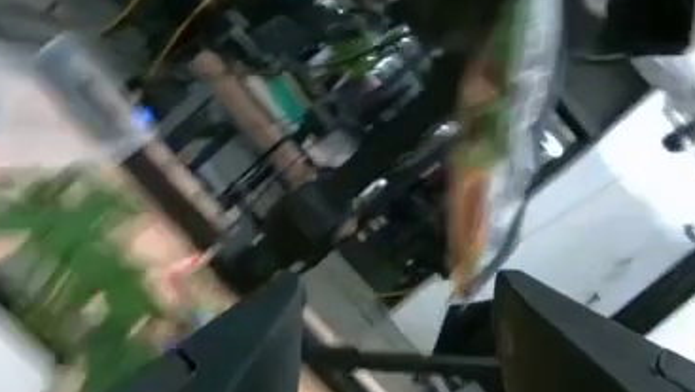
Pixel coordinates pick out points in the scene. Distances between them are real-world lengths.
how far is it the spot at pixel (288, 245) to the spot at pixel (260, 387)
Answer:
692 mm.
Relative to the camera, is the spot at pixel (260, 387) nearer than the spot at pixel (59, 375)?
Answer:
Yep.
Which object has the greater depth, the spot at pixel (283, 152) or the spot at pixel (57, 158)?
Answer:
The spot at pixel (283, 152).
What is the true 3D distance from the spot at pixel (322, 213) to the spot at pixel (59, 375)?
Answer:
455 mm.
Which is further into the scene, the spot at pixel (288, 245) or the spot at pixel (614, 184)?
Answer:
The spot at pixel (614, 184).
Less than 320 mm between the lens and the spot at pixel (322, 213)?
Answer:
Nope.
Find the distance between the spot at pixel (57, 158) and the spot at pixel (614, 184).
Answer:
4515 mm.
